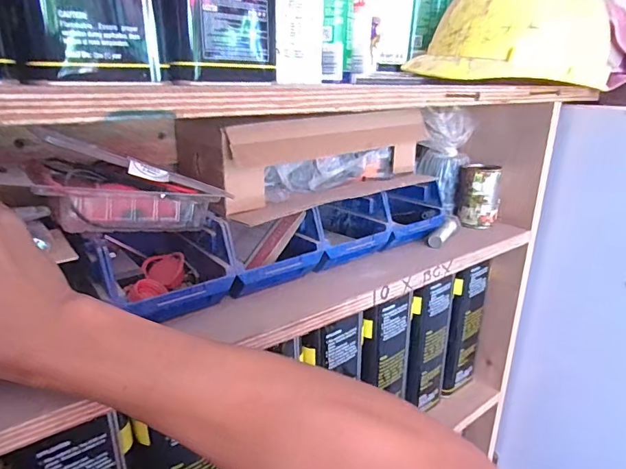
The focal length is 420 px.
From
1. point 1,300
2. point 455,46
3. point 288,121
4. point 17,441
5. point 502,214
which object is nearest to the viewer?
point 1,300

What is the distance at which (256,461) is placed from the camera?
0.23 m

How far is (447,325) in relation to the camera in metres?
0.61

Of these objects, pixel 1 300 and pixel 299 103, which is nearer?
pixel 1 300

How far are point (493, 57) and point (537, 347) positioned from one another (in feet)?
1.51

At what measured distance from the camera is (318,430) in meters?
0.23

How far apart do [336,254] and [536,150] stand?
0.33 meters

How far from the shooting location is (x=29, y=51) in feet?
0.85

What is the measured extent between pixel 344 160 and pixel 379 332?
0.21 m

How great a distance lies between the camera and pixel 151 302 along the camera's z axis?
1.100 ft

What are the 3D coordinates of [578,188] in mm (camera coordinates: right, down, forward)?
(364, -63, 582)

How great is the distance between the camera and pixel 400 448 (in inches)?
8.70

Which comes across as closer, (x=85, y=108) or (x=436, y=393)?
(x=85, y=108)

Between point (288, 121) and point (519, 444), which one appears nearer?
point (288, 121)

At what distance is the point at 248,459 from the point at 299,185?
0.29 meters

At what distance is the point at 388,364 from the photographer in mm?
548

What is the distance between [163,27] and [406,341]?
0.45 meters

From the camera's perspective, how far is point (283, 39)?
19.14 inches

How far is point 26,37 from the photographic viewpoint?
25.5 centimetres

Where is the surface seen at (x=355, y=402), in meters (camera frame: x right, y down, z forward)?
(0.023, 0.092, 0.233)

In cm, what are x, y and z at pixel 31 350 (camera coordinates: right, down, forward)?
(-15.4, 6.3, 23.2)

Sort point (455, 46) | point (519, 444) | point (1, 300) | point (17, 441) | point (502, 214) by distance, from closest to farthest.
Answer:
point (1, 300), point (17, 441), point (455, 46), point (502, 214), point (519, 444)

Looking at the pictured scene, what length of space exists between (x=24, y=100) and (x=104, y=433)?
260mm
